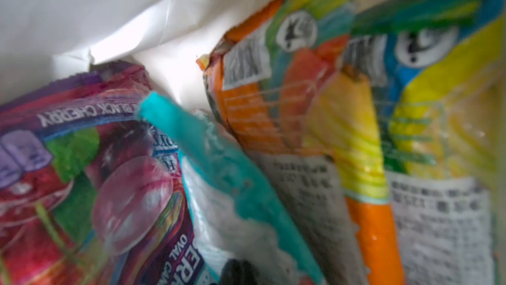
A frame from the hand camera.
Q: Coming at the yellow-green packet at [437, 114] from the side nearest the gripper: is that from the left or right in the image?
A: left
Q: If the photo is trimmed a little at a time from the top, which of the yellow-green packet at [437, 114] or the purple berry candy packet at [33, 201] gets cut off first?
A: the yellow-green packet
Q: If this image were shown on a transparent display and viewed from its back, is the yellow-green packet at [437, 114] to the right or left of the purple berry candy packet at [33, 201]?
A: left
